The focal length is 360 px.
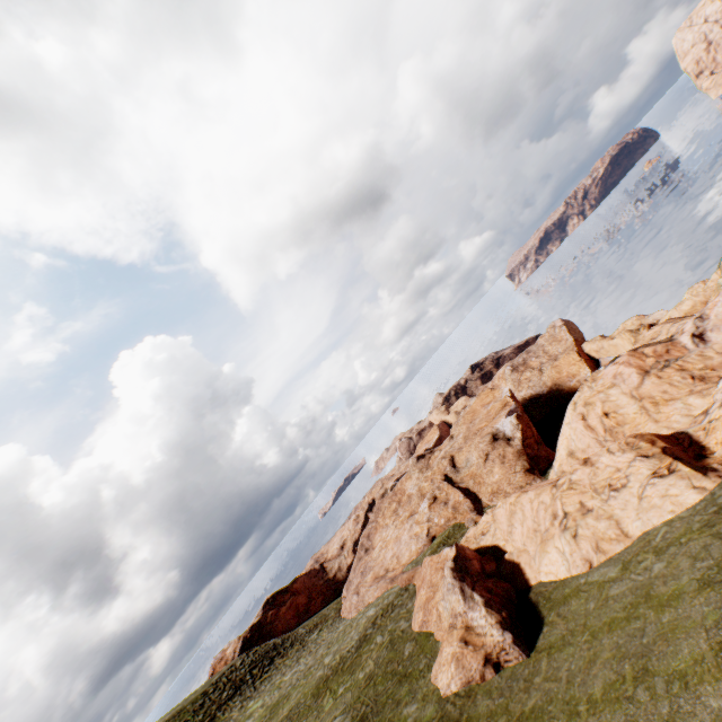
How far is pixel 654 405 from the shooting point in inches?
893

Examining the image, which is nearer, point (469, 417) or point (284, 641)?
point (284, 641)

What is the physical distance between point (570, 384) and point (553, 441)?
750 inches

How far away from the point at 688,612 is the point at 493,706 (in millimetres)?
8292

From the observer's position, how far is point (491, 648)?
54.7 ft

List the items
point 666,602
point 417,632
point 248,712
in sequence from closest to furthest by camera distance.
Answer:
point 666,602 < point 417,632 < point 248,712

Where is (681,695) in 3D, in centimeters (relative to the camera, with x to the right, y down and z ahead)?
(769, 801, 865)

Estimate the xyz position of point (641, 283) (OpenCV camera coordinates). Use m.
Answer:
(54.84, -15.12, 70.62)

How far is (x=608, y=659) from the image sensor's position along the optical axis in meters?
11.6

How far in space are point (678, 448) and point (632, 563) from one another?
642 centimetres

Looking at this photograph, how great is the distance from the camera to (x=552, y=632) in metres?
15.5

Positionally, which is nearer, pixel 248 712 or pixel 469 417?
pixel 248 712

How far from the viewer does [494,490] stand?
38.7 metres

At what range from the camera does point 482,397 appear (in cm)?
6056

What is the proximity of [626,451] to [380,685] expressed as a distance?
1890 cm

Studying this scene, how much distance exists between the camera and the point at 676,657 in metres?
9.65

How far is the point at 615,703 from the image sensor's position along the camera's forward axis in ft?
33.0

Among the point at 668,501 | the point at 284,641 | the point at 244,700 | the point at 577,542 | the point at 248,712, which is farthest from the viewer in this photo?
the point at 284,641

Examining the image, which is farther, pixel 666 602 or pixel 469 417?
pixel 469 417

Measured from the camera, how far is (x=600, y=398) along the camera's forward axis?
84.3 feet

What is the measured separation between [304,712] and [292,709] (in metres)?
2.18

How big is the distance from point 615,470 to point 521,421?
873 inches

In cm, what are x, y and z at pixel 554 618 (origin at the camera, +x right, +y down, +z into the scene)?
(873, 1164, 1630)
